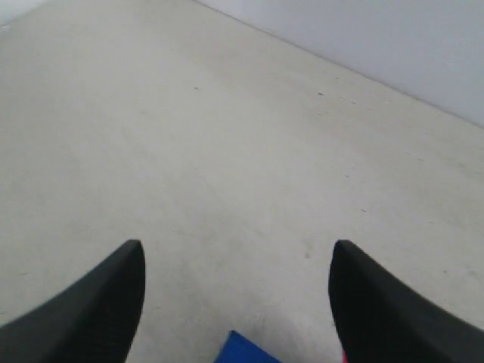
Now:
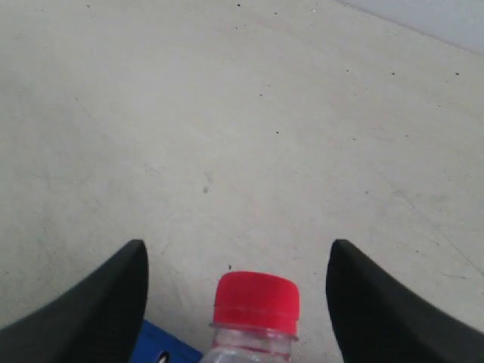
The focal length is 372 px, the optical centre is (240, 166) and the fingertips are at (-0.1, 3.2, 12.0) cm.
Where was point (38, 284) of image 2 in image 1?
[183, 320]
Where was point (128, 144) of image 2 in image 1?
[240, 211]
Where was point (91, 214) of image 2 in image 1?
[217, 266]
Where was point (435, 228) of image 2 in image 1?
out of view
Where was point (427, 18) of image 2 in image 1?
out of view
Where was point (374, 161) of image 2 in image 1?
[450, 244]
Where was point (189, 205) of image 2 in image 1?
[294, 267]
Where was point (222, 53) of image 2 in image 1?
[310, 136]
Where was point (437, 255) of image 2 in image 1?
out of view
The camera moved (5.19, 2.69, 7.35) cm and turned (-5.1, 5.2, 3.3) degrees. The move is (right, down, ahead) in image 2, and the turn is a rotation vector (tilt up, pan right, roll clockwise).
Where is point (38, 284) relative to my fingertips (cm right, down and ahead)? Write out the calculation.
Same point in image 1: (183, 320)
Lens distortion: small
Corrected for the turn = (183, 320) rotated by (5.1, -5.2, -3.3) degrees = (158, 289)
Parallax in x = 158 - 38 = 120 px
Pixels from centre = 158 - 240 = -82 px
Depth = (focal length * move right - pixels from centre * move ahead) / parallax = (372 * 5.19 - (-82) * 7.35) / 120 = (1930.68 - (-602.7)) / 120 = 2533.38 / 120 = 21.1 cm
Right of the camera = (x - centre x) * depth / focal length = (38 - 240) * 21.1 / 372 = -11.5 cm
Down from the camera = (y - centre y) * depth / focal length = (284 - 166) * 21.1 / 372 = 6.7 cm
Offset = (right, down, depth) - fingertips = (-11.5, 6.7, 21.1) - (-0.1, 3.2, 12.0) = (-11.4, 3.5, 9.1) cm
Between the fingers? no
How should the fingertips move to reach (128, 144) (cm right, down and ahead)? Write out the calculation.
Same point in image 1: (240, 211)
Lens distortion: small
Corrected for the turn = (240, 211) rotated by (5.1, -5.2, -3.3) degrees = (208, 179)
Parallax in x = 208 - 128 = 80 px
Pixels from centre = 208 - 240 = -32 px
Depth = (focal length * move right - pixels from centre * move ahead) / parallax = (372 * 5.19 - (-32) * 7.35) / 80 = (1930.68 - (-235.2)) / 80 = 2165.88 / 80 = 27.1 cm
Right of the camera = (x - centre x) * depth / focal length = (128 - 240) * 27.1 / 372 = -8.2 cm
Down from the camera = (y - centre y) * depth / focal length = (144 - 166) * 27.1 / 372 = -1.6 cm
Offset = (right, down, depth) - fingertips = (-8.2, -1.6, 27.1) - (-0.1, 3.2, 12.0) = (-8.1, -4.8, 15.1) cm
Between the fingers? no
